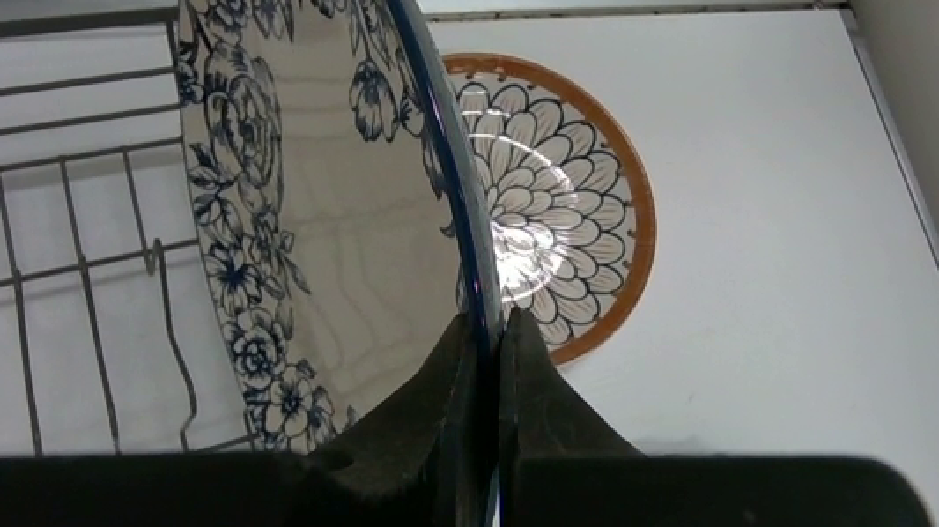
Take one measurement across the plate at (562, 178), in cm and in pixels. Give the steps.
Real span ≈ 18.3 cm
Edges: (532, 63), (601, 342)
Span in pixels = √((601 - 532)² + (342 - 63)²) = 287 px
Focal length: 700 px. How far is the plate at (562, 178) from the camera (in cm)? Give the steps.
Distance = focal length × real span / span in pixels = 700 × 18.3 / 287 = 44.6 cm
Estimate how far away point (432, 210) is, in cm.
15.8
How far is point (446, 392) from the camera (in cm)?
9.8
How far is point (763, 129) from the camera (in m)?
0.54
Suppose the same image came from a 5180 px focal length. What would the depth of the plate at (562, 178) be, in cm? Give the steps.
Distance = focal length × real span / span in pixels = 5180 × 18.3 / 287 = 330.3 cm
